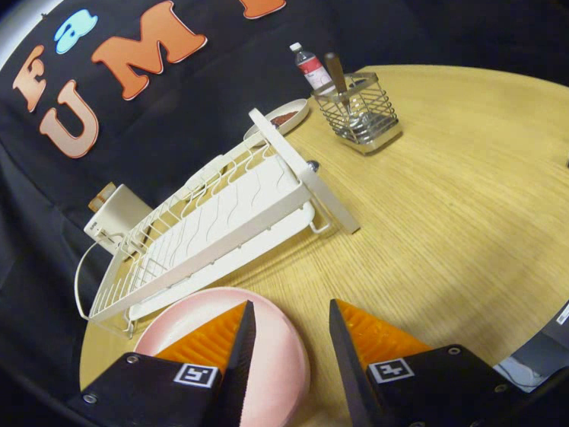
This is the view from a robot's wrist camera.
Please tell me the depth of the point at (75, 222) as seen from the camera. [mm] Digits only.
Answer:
789
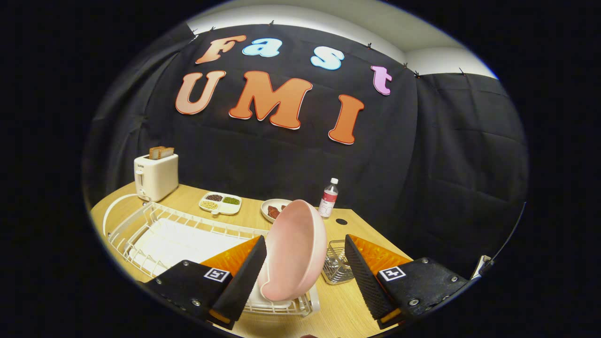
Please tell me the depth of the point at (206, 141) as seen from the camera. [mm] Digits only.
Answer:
634
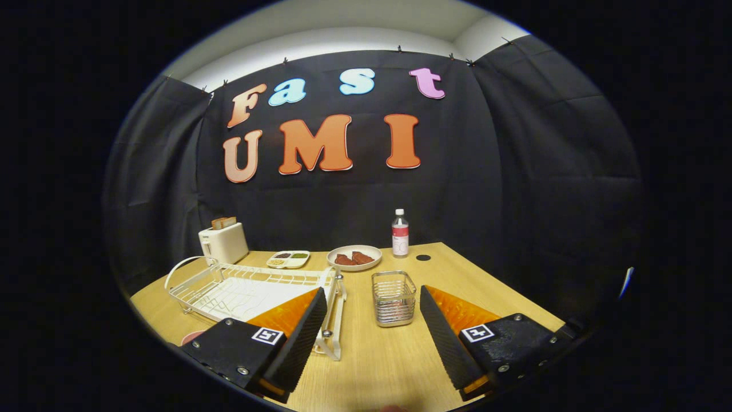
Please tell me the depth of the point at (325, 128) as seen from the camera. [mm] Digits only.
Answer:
782
